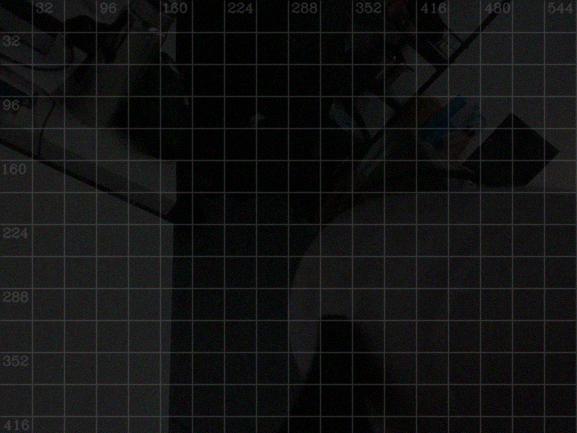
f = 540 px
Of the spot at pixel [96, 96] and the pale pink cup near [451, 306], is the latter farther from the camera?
no
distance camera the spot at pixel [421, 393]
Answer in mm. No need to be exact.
94 millimetres
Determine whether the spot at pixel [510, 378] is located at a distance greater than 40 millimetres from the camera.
yes
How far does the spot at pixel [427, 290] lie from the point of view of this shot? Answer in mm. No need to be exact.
96 millimetres
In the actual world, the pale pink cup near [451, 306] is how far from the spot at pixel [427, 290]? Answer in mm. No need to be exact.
5 millimetres
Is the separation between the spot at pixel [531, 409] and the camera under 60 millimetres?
no
